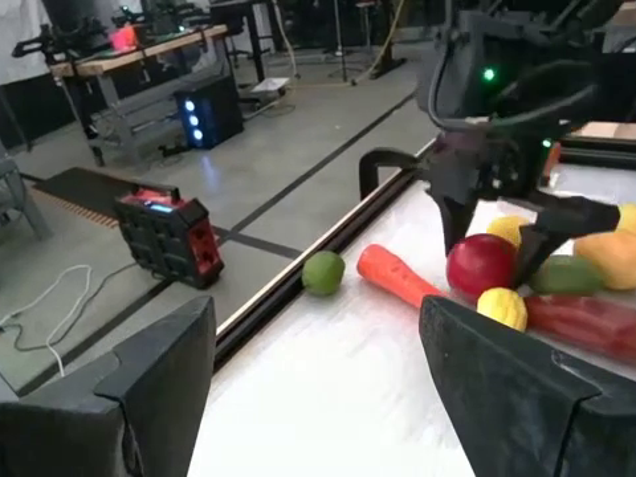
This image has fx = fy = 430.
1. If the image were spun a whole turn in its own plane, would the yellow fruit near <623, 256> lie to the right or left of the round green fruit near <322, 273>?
right
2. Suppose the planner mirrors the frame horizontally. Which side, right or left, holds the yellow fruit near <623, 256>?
left
